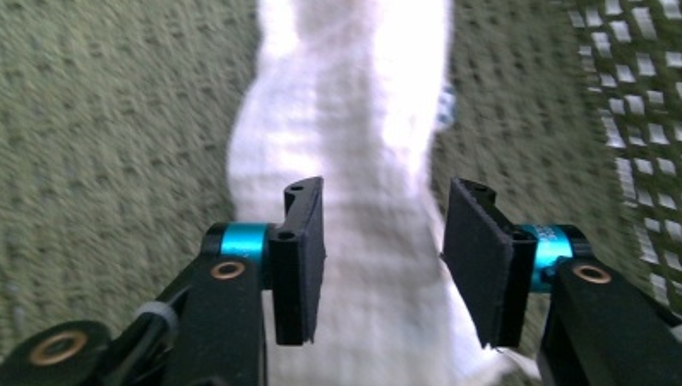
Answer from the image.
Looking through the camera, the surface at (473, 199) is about 9.2 centimeters away.
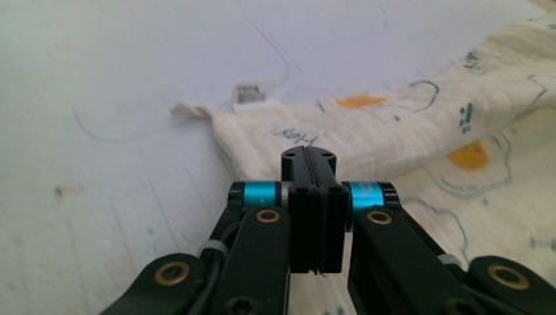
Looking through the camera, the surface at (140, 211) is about 14.0 centimeters away.
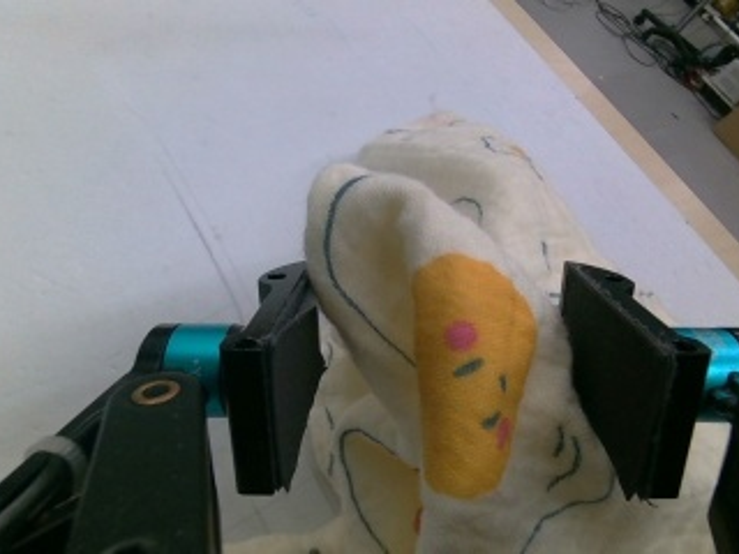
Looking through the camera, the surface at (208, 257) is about 17.6 centimeters away.
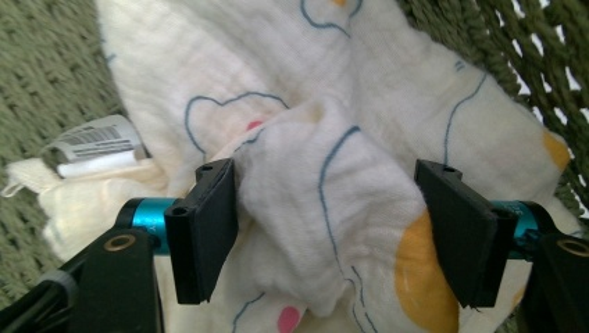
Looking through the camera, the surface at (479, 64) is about 9.4 centimeters away.
